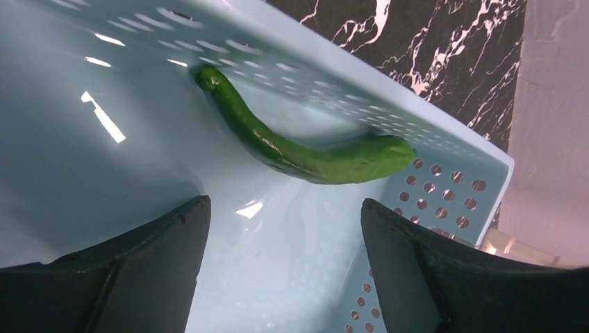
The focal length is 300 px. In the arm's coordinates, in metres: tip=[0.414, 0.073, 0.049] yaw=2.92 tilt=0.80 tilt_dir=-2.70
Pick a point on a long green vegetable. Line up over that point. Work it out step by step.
Long green vegetable: at (362, 161)
Going straight down, the gripper lands at: (252, 184)
Gap right in the image ≈ 0.063 m
Gap up in the image ≈ 0.007 m
Image right, in the arm's axes = (cos(yaw), sin(yaw)) = (cos(2.92), sin(2.92)) = (-0.976, 0.220)
Image up, in the arm's axes = (-sin(yaw), cos(yaw)) = (-0.220, -0.976)
Move = gap right · image right + gap up · image up = 0.063 · (-0.976, 0.220) + 0.007 · (-0.220, -0.976) = (-0.063, 0.007) m
Goal = tip + move = (0.414, 0.073) + (-0.063, 0.007) = (0.351, 0.080) m
Distance to move = √((-0.063)² + 0.007²) = 0.063 m
Lined up already (within 0.02 m)? 0.063 ≥ 0.02, so no
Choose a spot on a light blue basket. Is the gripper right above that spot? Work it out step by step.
Light blue basket: at (98, 55)
Going straight down, the gripper lands at: (252, 184)
Gap right in the image ≈ -0.061 m
Gap up in the image ≈ 0.071 m
Image right, in the arm's axes = (cos(yaw), sin(yaw)) = (cos(2.92), sin(2.92)) = (-0.976, 0.220)
Image up, in the arm's axes = (-sin(yaw), cos(yaw)) = (-0.220, -0.976)
Move = gap right · image right + gap up · image up = -0.061 · (-0.976, 0.220) + 0.071 · (-0.220, -0.976) = (0.044, -0.083) m
Goal = tip + move = (0.414, 0.073) + (0.044, -0.083) = (0.458, -0.010) m
Distance to move = √(0.044² + (-0.083)²) = 0.094 m
Lined up (within 0.02 m)? 0.094 ≥ 0.02, so no
